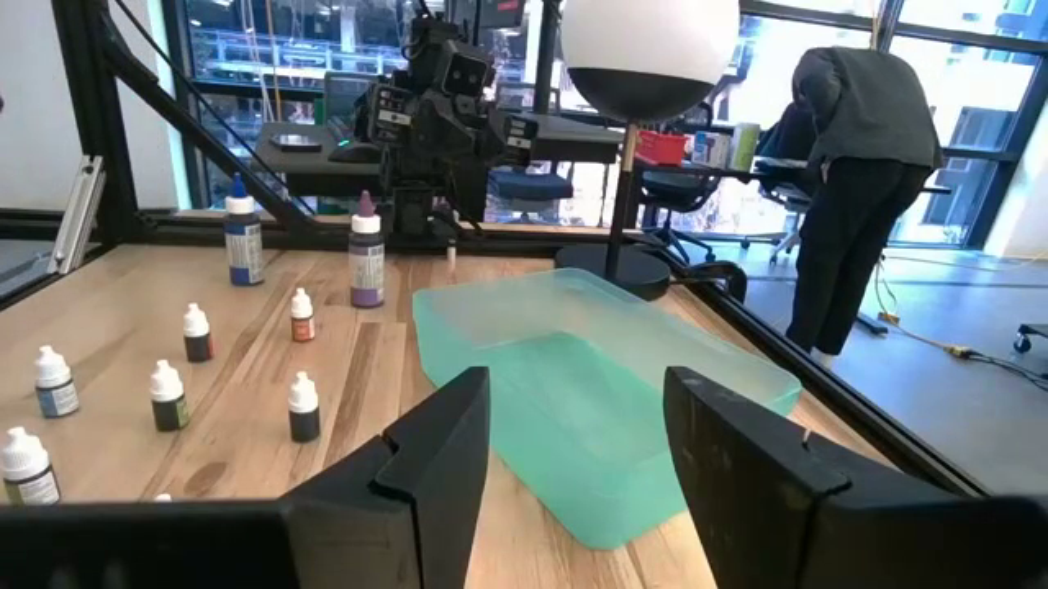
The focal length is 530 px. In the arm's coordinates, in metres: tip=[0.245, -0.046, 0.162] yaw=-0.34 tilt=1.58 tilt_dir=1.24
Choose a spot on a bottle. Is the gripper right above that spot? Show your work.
Bottle: at (56, 390)
Spot straight below the gripper: below the image
Offset right in the image ≈ -0.314 m
Offset up in the image ≈ 0.207 m
Image right, in the arm's axes = (cos(yaw), sin(yaw)) = (cos(-0.34), sin(-0.34)) = (0.943, -0.333)
Image up, in the arm's axes = (-sin(yaw), cos(yaw)) = (0.333, 0.943)
Move = offset right × image right + offset up × image up = -0.314 × (0.943, -0.333) + 0.207 × (0.333, 0.943) = (-0.227, 0.300) m
New position = tip + move = (0.245, -0.046) + (-0.227, 0.300) = (0.018, 0.254) m
Length of the move = √((-0.227)² + 0.300²) = 0.376 m
Lined up (within 0.02 m)? 0.376 ≥ 0.02, so no
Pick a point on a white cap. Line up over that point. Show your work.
White cap: at (27, 460)
Spot straight below the gripper: below the image
Offset right in the image ≈ -0.261 m
Offset up in the image ≈ 0.129 m
Image right, in the arm's axes = (cos(yaw), sin(yaw)) = (cos(-0.34), sin(-0.34)) = (0.943, -0.333)
Image up, in the arm's axes = (-sin(yaw), cos(yaw)) = (0.333, 0.943)
Move = offset right × image right + offset up × image up = -0.261 × (0.943, -0.333) + 0.129 × (0.333, 0.943) = (-0.203, 0.209) m
New position = tip + move = (0.245, -0.046) + (-0.203, 0.209) = (0.042, 0.163) m
Length of the move = √((-0.203)² + 0.209²) = 0.291 m
Already lined up (within 0.02 m)? 0.291 ≥ 0.02, so no
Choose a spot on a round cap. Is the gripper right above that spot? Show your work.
Round cap: at (303, 401)
Spot straight below the gripper: below the image
Offset right in the image ≈ -0.149 m
Offset up in the image ≈ 0.204 m
Image right, in the arm's axes = (cos(yaw), sin(yaw)) = (cos(-0.34), sin(-0.34)) = (0.943, -0.333)
Image up, in the arm's axes = (-sin(yaw), cos(yaw)) = (0.333, 0.943)
Move = offset right × image right + offset up × image up = -0.149 × (0.943, -0.333) + 0.204 × (0.333, 0.943) = (-0.073, 0.242) m
New position = tip + move = (0.245, -0.046) + (-0.073, 0.242) = (0.172, 0.196) m
Length of the move = √((-0.073)² + 0.242²) = 0.253 m
Lined up (within 0.02 m)? 0.253 ≥ 0.02, so no
